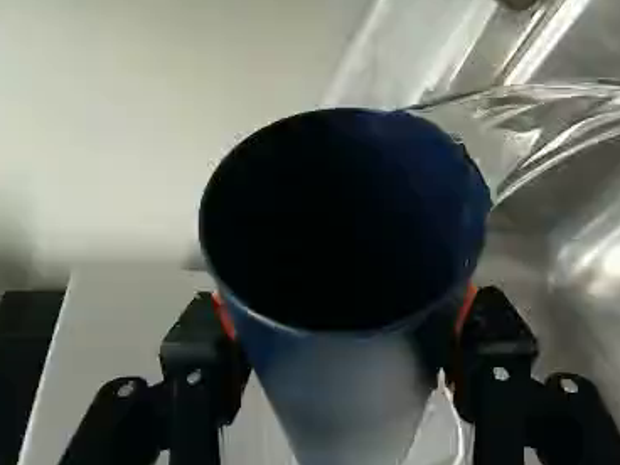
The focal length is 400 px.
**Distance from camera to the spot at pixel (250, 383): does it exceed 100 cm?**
No.

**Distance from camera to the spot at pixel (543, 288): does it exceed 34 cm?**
Yes.

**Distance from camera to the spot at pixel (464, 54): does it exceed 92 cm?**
No.

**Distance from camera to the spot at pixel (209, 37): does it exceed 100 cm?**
No.

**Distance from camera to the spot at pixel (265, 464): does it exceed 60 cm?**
No.

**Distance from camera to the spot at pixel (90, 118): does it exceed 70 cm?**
No.

